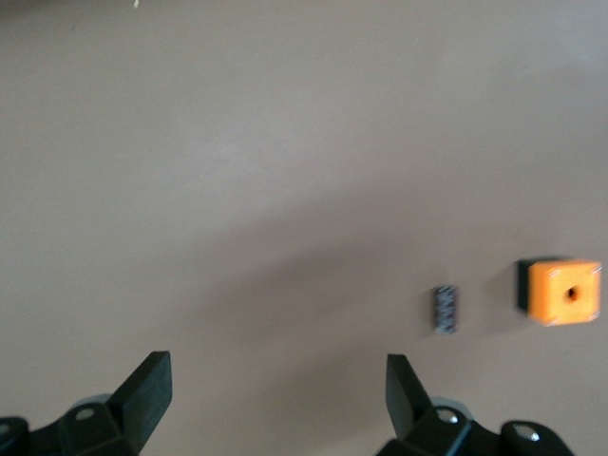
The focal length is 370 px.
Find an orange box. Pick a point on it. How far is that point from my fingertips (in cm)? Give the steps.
Where the fingertips would meet: at (282, 363), depth ≈ 16.4 cm
Orange box: at (561, 290), depth ≈ 49.1 cm
Forward = object depth − fingertip depth = 49.1 − 16.4 = 32.7 cm
Right of the fingertips ≈ 35.5 cm
Down from the fingertips ≈ 2.2 cm
Distance = √(forward² + right² + down²) = √(32.7² + 35.5² + 2.2²) = 48.3 cm
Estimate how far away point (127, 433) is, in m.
0.116
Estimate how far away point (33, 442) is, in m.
0.101
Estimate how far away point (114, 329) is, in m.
0.481
